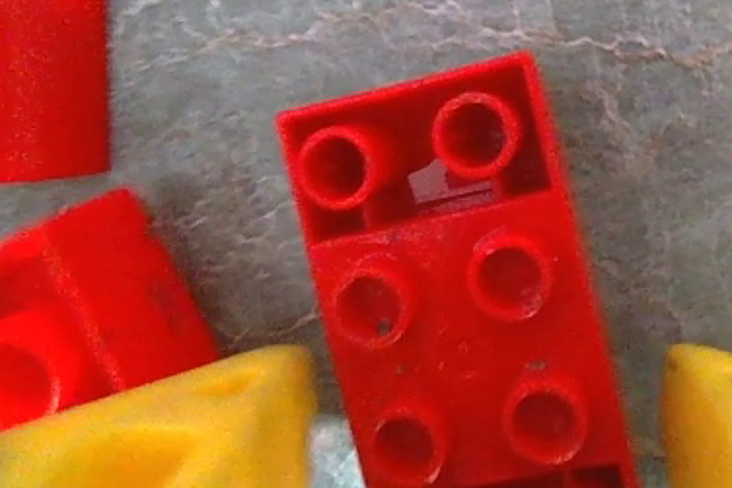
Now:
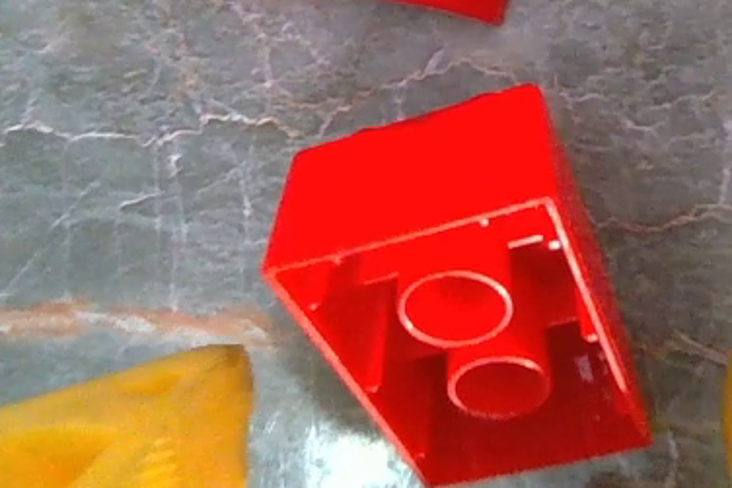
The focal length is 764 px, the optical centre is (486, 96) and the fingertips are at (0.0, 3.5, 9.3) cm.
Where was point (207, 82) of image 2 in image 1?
out of view
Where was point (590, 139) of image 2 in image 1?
[210, 259]
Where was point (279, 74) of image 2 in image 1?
out of view
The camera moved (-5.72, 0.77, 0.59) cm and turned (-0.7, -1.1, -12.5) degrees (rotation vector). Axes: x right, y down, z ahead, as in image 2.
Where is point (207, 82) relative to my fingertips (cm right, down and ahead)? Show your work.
In image 1: out of view, so can't triangulate
Estimated depth ~ 11.7 cm
Right of the camera = (x - centre x) * depth / focal length = (207 - 486) * 11.7 / 764 = -4.3 cm
Down from the camera = (y - centre y) * depth / focal length = (82 - 96) * 11.7 / 764 = -0.2 cm
From the fingertips = (right, down, depth) - fingertips = (-4.3, -0.2, 11.7) - (0.0, 3.5, 9.3) = (-4.3, -3.7, 2.4) cm
Is that point where the fingertips would close? no
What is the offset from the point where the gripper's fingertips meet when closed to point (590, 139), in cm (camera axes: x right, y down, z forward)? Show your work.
In image 1: (210, 259)
Lens distortion: small
Without the rotation = (210, 259) rotated by (0.7, 1.1, 12.5) degrees = (200, 187)
Parallax in x = 200 - 590 = -390 px
Pixels from centre = 200 - 486 = -286 px
Depth = (focal length * move right - pixels from centre * move ahead) / parallax = (764 * (-5.72) - (-286) * 0.59) / (-390) = (-4370.08 - (-168.74)) / (-390) = -4201.34 / (-390) = 10.8 cm
Right of the camera = (x - centre x) * depth / focal length = (590 - 486) * 10.8 / 764 = 1.5 cm
Down from the camera = (y - centre y) * depth / focal length = (139 - 96) * 10.8 / 764 = 0.6 cm
From the fingertips = (right, down, depth) - fingertips = (1.5, 0.6, 10.8) - (0.0, 3.5, 9.3) = (1.5, -2.9, 1.5) cm
Is that point where the fingertips would close? no
